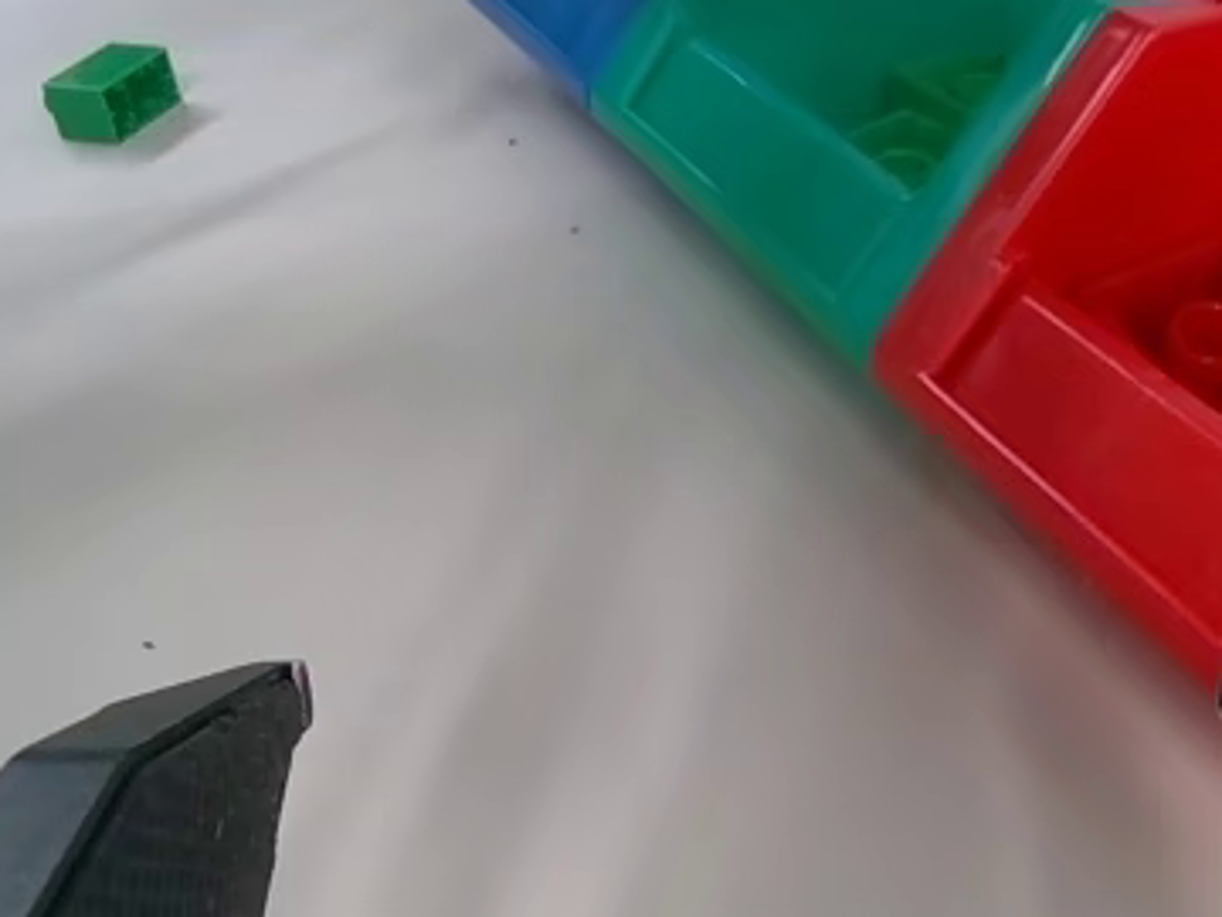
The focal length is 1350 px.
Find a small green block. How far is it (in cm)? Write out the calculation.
Location: (96, 103)
Opposite edges: (57, 128), (168, 61)
Size in the image = √((168 - 57)² + (128 - 61)²) = 130 px
Actual size ≈ 3.6 cm
Depth = focal length × actual size / size in the image = 1350 × 3.6 / 130 = 37.4 cm
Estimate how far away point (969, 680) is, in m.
0.21
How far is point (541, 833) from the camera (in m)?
0.19
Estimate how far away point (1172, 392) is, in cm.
18.7
